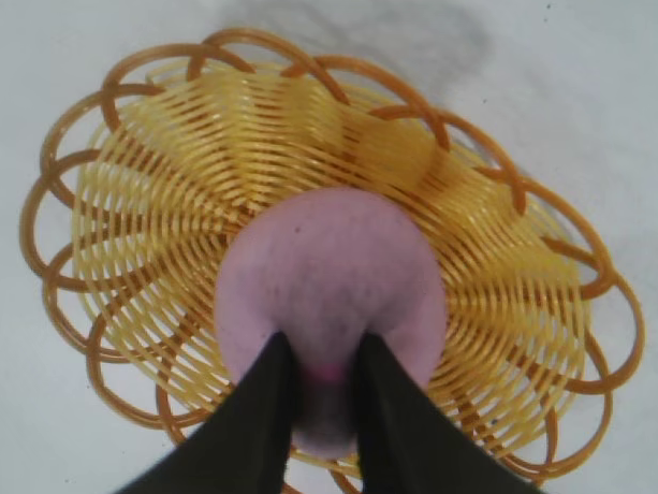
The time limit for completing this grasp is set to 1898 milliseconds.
Operator: Which is the far one, the peach at (325, 276) or the surface at (68, 235)? Tell me briefly.
Robot: Farther: the surface at (68, 235)
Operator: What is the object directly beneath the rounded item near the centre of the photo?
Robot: A yellow woven basket
Operator: Estimate the camera's range to the surface at (449, 8). Answer in a sentence.
Robot: I'd estimate 7.0 in.
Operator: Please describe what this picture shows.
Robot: The picture shows a rounded pink object resting in a yellow woven basket with a looped brown rim on a white surface, with two dark gripper fingers at the bottom edge.
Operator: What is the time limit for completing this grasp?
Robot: The time limit for completing this grasp is 1898 milliseconds.
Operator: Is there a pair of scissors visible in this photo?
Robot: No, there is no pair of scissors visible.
Operator: camera distance: the surface at (158, 92) less than the surface at (336, 258)?
Robot: no
Operator: nearer the camera? the surface at (271, 450) or the surface at (121, 129)
Answer in a sentence.
Robot: It's the surface at (271, 450).
